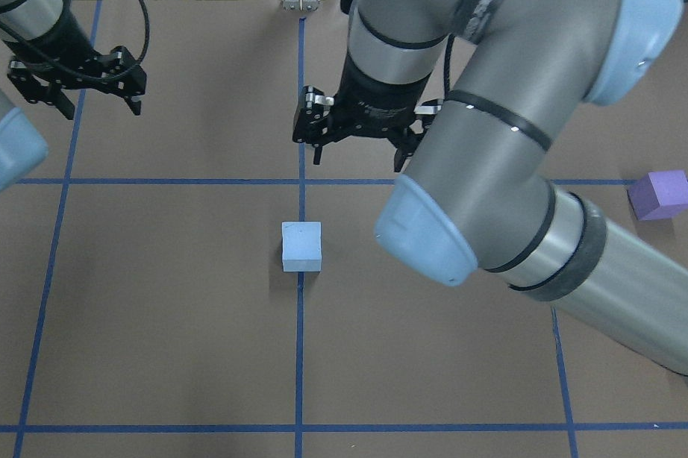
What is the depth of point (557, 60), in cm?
30.6
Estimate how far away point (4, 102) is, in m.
0.460
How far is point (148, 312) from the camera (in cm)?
81.8
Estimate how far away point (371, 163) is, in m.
0.914
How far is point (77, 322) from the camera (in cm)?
80.7
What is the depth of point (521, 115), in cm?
31.2
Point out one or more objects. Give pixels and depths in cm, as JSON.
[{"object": "purple foam block", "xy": [658, 194], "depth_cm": 83.3}]
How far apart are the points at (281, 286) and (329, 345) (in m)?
0.120
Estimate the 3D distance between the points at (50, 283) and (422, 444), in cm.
62.2
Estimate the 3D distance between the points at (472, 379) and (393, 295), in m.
0.172
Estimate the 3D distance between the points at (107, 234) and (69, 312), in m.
0.137
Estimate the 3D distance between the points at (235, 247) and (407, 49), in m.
0.534
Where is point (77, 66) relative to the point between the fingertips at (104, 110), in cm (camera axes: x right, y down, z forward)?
1.9, -1.8, -12.1
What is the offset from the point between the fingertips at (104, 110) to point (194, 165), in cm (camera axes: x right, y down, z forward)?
7.0, 4.0, 21.4
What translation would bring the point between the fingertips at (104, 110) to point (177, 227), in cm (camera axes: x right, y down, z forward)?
5.1, 15.0, 17.3
